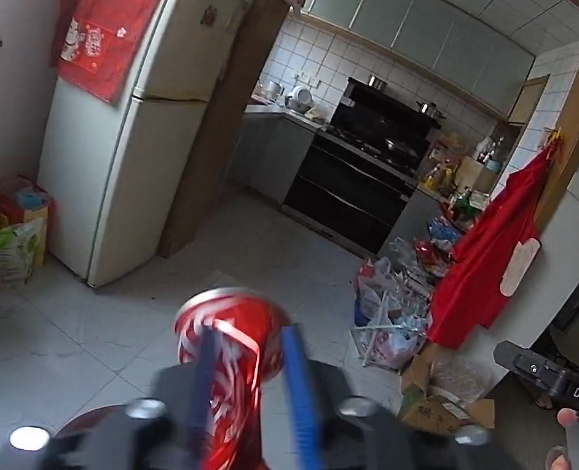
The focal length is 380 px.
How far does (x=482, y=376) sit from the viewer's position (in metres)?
1.65

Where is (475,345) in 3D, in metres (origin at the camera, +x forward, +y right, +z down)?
(1.657, 0.931, 0.532)

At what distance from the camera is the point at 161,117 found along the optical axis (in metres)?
1.31

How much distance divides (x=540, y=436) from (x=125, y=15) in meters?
3.31

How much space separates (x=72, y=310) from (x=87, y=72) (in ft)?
3.10

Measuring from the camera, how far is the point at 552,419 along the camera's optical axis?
2.17 meters

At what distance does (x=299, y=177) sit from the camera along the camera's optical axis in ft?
10.30

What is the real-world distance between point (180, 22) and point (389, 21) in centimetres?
232.0

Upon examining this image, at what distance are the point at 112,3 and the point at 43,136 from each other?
0.64m

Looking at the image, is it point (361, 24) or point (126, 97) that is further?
point (361, 24)

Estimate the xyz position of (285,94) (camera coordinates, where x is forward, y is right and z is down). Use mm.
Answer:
(3340, -17, -1300)

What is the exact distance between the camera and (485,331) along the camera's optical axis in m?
1.63

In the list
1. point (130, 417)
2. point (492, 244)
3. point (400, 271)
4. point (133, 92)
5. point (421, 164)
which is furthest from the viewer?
point (421, 164)

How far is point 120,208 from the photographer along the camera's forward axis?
4.524 feet

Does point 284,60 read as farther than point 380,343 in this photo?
Yes

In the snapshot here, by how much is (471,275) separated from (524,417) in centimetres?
150.7

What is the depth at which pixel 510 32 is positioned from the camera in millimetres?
2387

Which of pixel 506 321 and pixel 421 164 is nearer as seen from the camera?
pixel 506 321

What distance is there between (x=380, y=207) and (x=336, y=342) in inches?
54.56

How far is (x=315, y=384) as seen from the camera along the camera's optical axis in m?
0.09

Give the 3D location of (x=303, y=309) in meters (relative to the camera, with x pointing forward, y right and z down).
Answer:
(2.144, 0.086, 0.424)

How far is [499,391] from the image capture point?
2.22 m

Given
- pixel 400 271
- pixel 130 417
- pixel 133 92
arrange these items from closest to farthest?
1. pixel 130 417
2. pixel 133 92
3. pixel 400 271
